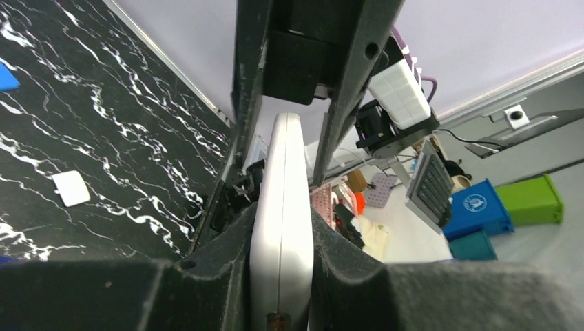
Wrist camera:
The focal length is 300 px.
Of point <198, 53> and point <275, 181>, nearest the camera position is point <275, 181>.
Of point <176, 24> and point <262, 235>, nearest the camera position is point <262, 235>.
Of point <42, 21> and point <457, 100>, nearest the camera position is point <42, 21>.
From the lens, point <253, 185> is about 61.6 cm away.
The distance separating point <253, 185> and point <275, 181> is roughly 52.1 cm.
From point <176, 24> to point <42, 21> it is 28.3 cm.
